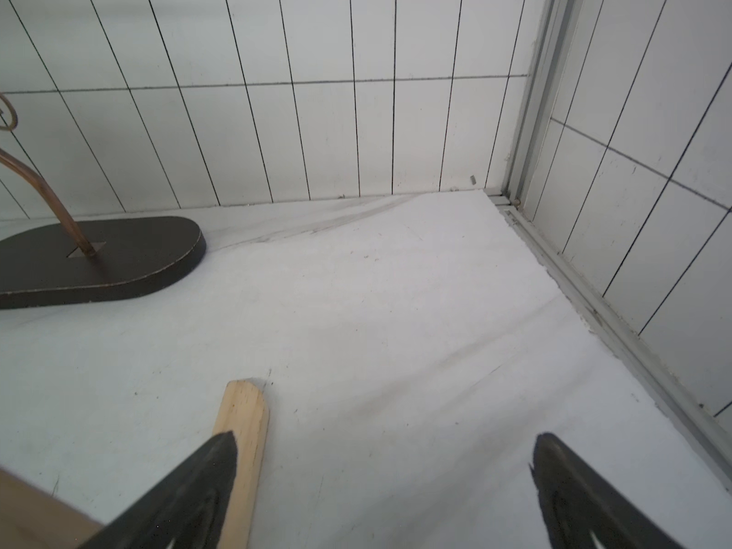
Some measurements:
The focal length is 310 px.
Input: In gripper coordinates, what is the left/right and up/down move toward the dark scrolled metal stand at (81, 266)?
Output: 297 millimetres to the left, 38 millimetres down
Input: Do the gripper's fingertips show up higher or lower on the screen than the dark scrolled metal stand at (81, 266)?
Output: Lower
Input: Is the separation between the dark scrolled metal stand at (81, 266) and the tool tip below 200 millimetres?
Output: No
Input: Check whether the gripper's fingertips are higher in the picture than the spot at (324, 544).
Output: Yes
